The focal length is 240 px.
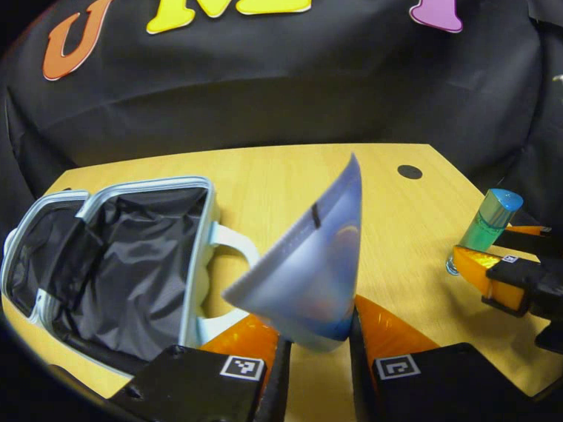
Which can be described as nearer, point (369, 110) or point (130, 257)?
point (130, 257)

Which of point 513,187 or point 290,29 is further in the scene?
point 513,187

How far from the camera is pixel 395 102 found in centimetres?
42.3

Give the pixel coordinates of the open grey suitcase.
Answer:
(112, 268)

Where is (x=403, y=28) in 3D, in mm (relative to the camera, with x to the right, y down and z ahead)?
(224, -425, 288)

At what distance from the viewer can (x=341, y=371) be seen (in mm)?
173

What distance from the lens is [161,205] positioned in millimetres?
329

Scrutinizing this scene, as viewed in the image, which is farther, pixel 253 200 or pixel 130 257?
pixel 253 200

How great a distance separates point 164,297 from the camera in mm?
232

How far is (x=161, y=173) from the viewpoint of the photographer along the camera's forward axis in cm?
46.4

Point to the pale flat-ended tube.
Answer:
(308, 275)

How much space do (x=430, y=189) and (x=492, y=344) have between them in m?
0.317

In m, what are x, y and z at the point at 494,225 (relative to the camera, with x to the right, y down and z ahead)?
(0.205, 0.021, 0.160)

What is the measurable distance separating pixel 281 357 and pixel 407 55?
0.567 metres

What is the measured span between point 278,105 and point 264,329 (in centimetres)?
45.7

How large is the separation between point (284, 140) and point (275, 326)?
0.484 m

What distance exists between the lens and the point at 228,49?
1.130 ft

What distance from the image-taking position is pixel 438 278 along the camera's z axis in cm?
23.4

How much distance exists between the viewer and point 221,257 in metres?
0.290
